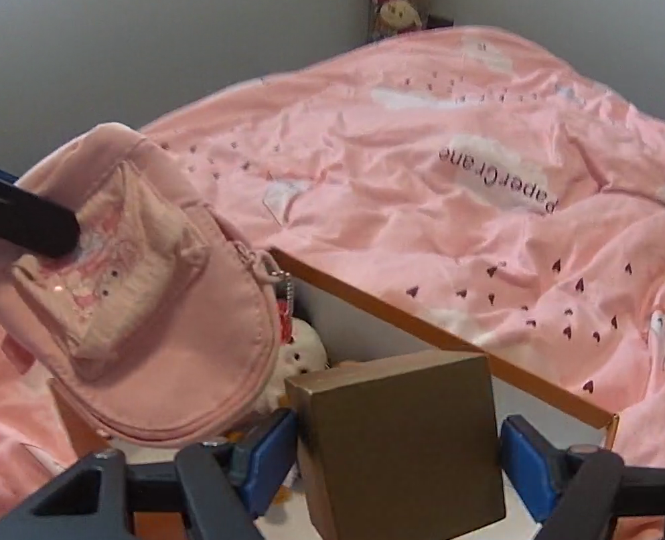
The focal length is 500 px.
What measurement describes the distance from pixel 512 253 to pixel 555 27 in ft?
5.40

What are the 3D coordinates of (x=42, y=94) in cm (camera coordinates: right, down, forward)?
(-89.6, -53.9, 127.2)

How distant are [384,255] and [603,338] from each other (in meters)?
0.24

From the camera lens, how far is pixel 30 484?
1.013ft

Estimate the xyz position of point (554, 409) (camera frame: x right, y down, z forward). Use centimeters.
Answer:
(15.1, 9.5, 31.0)

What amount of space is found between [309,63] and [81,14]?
1018 mm

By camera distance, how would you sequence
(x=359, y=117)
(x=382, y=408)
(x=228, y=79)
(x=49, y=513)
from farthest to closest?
(x=228, y=79), (x=359, y=117), (x=382, y=408), (x=49, y=513)

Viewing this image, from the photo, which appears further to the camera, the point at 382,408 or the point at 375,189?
the point at 375,189

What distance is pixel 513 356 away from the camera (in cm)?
41.1

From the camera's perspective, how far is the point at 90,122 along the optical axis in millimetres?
1439

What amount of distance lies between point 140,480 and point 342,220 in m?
0.51

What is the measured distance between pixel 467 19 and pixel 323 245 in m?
1.89

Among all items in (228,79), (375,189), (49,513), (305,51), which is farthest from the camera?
(305,51)

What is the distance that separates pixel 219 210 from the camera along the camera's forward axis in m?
0.62

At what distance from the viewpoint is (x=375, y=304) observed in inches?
14.55

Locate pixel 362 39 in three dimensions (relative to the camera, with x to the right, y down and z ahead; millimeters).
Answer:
(112, -1071, 2153)

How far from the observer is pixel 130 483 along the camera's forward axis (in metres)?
0.08

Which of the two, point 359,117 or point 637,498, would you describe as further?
point 359,117

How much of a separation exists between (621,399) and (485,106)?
51.0 cm

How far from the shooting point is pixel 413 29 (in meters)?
2.06

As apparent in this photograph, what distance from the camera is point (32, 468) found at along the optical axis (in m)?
0.32

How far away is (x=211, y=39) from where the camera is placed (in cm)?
161.7

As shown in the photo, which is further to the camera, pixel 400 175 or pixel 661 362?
pixel 400 175
